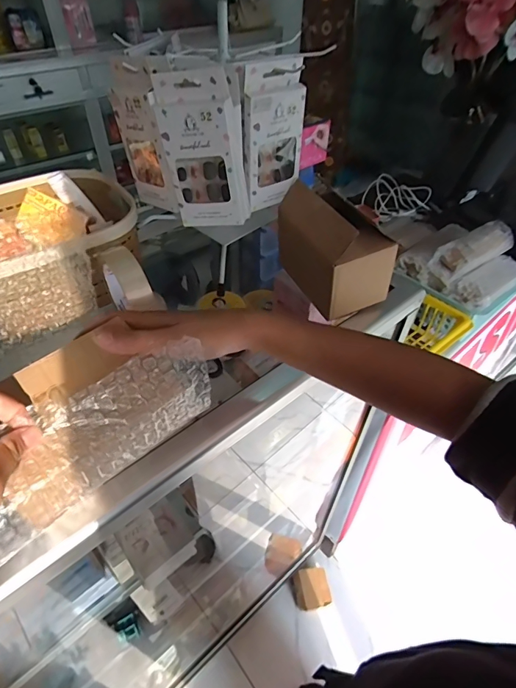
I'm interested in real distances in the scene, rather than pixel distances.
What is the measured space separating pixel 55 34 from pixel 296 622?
6.788 ft

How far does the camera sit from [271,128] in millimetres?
421

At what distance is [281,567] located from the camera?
1.161 m

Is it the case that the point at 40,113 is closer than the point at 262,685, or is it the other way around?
the point at 262,685

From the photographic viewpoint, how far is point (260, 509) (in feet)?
4.426

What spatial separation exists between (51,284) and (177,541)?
33.1 cm

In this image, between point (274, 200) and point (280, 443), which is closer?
point (274, 200)

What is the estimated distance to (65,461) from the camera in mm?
271

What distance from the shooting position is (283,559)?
1157mm

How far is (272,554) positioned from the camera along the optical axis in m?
1.200

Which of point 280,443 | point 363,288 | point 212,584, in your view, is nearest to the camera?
point 363,288

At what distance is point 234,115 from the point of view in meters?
0.392

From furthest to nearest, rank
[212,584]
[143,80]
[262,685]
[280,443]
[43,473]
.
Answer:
[280,443], [212,584], [262,685], [143,80], [43,473]

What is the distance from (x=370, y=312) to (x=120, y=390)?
1.086 ft

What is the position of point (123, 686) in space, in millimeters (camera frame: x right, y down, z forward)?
(-337, 860, 1031)

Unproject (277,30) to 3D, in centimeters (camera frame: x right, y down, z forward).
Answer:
(8.8, -142.1, 185.9)

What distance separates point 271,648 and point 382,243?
1155 mm

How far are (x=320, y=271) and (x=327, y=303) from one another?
0.121 ft

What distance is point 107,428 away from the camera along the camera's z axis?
0.285 metres

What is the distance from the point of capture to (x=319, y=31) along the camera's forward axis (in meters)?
2.192

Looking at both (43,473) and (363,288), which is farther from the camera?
(363,288)

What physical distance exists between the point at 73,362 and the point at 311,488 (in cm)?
126.0

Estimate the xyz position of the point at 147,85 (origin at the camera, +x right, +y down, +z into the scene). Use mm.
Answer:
(-102, -237, 377)
